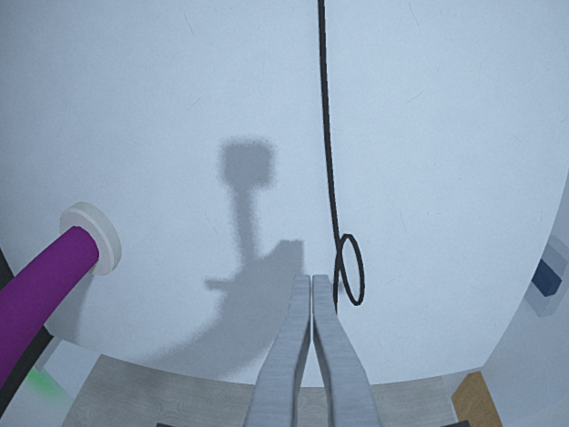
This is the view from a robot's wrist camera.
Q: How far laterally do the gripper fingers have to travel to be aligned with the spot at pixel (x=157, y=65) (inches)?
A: 5.0 left
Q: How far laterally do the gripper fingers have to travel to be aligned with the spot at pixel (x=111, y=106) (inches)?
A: 7.2 left
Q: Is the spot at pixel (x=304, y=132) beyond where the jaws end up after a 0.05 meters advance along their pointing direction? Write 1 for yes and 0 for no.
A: 1
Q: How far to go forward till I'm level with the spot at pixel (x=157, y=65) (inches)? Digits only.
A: 3.8
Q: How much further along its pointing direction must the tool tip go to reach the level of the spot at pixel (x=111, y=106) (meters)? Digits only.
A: 0.098
